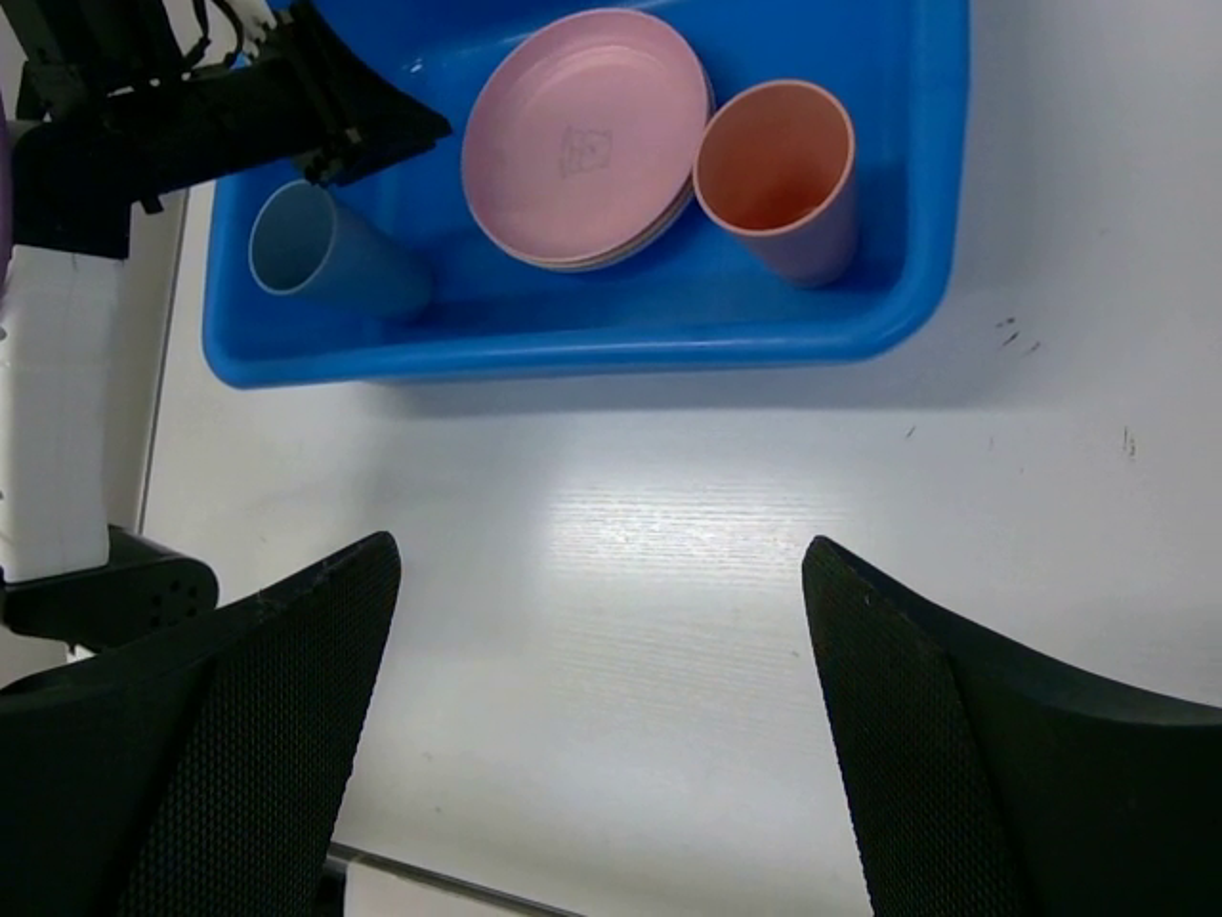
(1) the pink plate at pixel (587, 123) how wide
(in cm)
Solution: 20.0 cm
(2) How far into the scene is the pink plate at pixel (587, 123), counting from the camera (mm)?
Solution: 589 mm
